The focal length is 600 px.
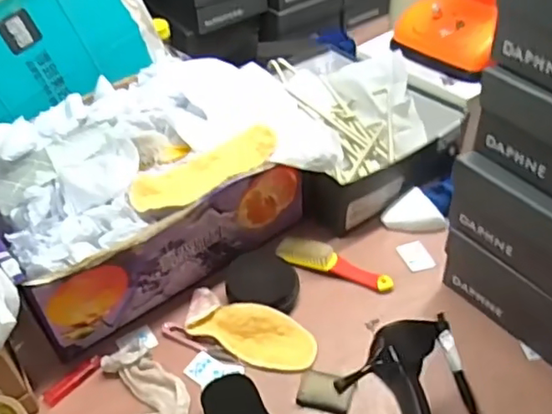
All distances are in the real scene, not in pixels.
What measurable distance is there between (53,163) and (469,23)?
0.61 m

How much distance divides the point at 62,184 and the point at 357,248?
403mm

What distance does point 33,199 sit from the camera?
2.352 ft

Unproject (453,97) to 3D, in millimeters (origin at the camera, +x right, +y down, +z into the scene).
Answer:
(259, -159, 909)

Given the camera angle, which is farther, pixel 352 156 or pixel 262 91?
pixel 352 156

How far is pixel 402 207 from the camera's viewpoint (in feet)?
2.81

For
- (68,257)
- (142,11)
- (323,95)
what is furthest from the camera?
(323,95)

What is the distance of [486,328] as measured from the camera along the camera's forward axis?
714mm

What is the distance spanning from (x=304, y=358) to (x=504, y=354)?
22.8 cm

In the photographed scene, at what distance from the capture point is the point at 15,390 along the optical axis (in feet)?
2.04

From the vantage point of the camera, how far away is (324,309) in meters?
0.75

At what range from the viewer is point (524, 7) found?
0.56m

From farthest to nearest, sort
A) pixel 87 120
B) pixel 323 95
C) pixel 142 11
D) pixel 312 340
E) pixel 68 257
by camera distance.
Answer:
1. pixel 323 95
2. pixel 142 11
3. pixel 87 120
4. pixel 312 340
5. pixel 68 257

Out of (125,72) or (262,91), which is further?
(125,72)

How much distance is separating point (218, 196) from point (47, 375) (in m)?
0.30

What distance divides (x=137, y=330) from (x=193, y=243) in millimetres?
132

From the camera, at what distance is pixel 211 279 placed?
0.79 meters

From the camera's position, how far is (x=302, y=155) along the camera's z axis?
0.75m

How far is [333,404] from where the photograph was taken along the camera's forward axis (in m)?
0.65

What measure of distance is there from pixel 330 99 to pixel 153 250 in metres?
0.45

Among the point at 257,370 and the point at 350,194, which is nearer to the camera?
the point at 257,370

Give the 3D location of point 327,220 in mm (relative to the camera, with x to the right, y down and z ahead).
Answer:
(70, 20, 841)

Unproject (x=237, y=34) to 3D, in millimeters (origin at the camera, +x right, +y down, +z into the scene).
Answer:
(-74, -325, 1156)
